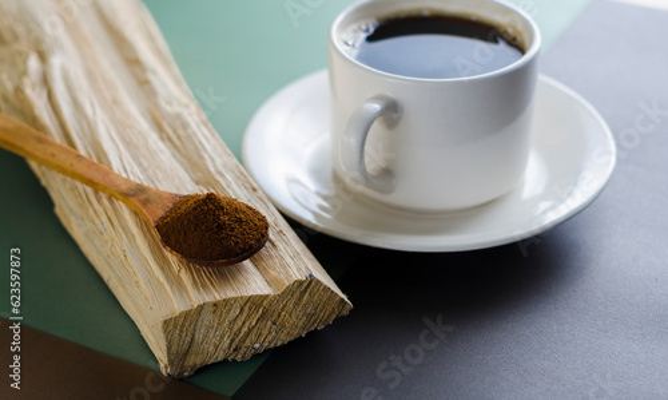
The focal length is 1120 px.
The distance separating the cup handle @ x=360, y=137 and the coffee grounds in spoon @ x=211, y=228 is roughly 6.7 cm.
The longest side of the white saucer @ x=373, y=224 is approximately 14.8 cm.
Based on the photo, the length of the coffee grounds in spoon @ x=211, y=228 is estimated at 4.0 cm.
